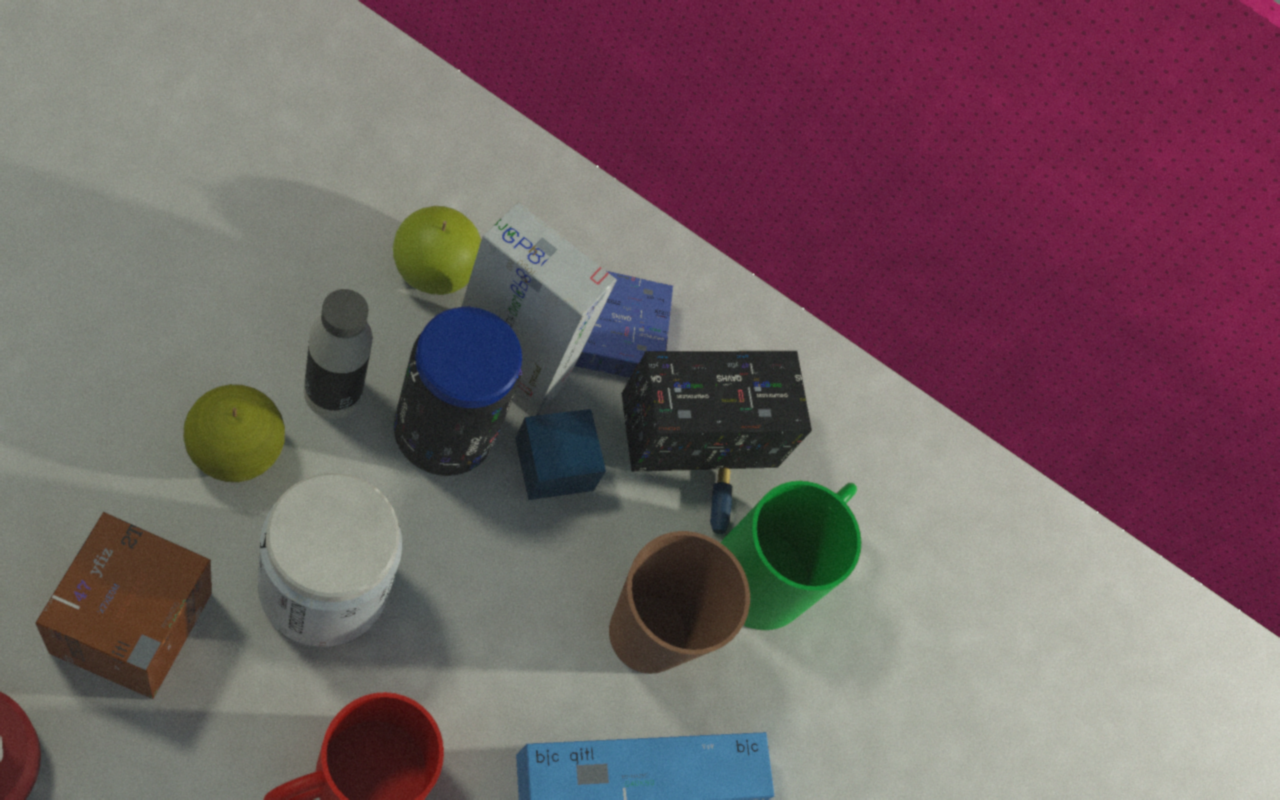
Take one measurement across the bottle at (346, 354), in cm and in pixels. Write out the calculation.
Actual size ≈ 4.0 cm
Edge pixels: (308, 349), (369, 358)
Size in the image = √((369 - 308)² + (358 - 349)²) = 62 px
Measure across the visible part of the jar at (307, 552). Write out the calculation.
Actual size ≈ 8.6 cm
Edge pixels: (260, 537), (392, 581)
Size in the image = √((392 - 260)² + (581 - 537)²) = 139 px
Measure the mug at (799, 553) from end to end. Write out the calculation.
Actual size ≈ 8.7 cm
Edge pixels: (780, 484), (813, 604)
Size in the image = √((813 - 780)² + (604 - 484)²) = 124 px
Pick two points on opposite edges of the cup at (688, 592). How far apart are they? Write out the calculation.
Actual size ≈ 10.2 cm
Edge pixels: (609, 625), (743, 570)
Size in the image = √((743 - 609)² + (625 - 570)²) = 145 px
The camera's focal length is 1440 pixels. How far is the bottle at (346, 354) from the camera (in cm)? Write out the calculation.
Depth = focal length × actual size / size in the image = 1440 × 4.0 / 62 = 92.9 cm
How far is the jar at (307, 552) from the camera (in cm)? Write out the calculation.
Depth = focal length × actual size / size in the image = 1440 × 8.6 / 139 = 89.1 cm
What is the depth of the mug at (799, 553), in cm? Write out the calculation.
Depth = focal length × actual size / size in the image = 1440 × 8.7 / 124 = 101.0 cm
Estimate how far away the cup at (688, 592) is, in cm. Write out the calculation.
Depth = focal length × actual size / size in the image = 1440 × 10.2 / 145 = 101.3 cm
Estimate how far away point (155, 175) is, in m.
1.094
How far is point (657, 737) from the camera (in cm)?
97.2
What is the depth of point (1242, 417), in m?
1.266
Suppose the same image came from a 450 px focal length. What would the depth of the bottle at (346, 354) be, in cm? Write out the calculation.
Depth = focal length × actual size / size in the image = 450 × 4.0 / 62 = 29.0 cm
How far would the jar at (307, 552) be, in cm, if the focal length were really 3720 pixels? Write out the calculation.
Depth = focal length × actual size / size in the image = 3720 × 8.6 / 139 = 230.2 cm
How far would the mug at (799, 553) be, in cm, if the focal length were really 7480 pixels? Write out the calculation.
Depth = focal length × actual size / size in the image = 7480 × 8.7 / 124 = 524.8 cm
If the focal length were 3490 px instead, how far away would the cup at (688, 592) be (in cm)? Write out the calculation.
Depth = focal length × actual size / size in the image = 3490 × 10.2 / 145 = 245.5 cm
